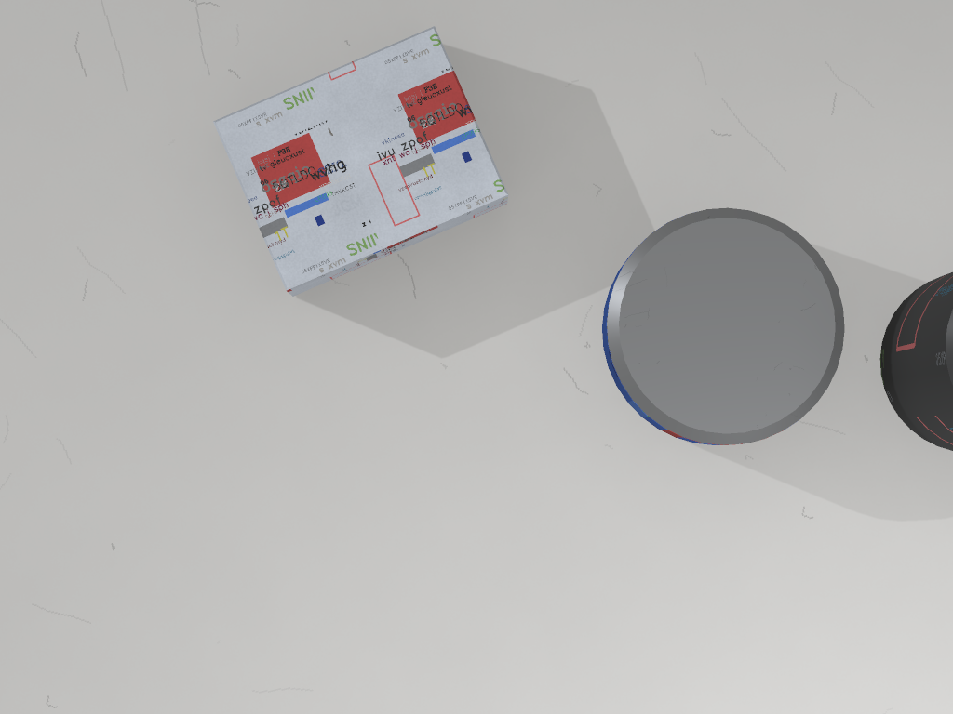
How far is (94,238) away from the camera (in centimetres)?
75.3

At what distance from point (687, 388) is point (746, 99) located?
0.386 feet

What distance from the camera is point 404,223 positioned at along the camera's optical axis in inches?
28.51

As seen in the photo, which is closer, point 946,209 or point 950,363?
point 950,363

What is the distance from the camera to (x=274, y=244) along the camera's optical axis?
72.4 cm

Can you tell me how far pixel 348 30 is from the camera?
75.7 cm

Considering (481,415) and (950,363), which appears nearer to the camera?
(950,363)

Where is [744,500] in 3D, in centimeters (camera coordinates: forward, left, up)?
(74.9, -9.9, -5.3)

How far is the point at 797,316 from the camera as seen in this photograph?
717 millimetres

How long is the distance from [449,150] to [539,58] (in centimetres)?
5.9

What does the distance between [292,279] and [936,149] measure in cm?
24.5

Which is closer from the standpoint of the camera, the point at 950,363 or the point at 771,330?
the point at 950,363

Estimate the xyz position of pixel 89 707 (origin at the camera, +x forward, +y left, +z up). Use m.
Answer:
(0.746, 0.143, -0.130)

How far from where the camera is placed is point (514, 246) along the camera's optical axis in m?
0.753

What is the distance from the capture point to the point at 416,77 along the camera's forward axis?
726 mm

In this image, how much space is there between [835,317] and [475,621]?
173 mm

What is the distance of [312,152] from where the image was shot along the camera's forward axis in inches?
28.55
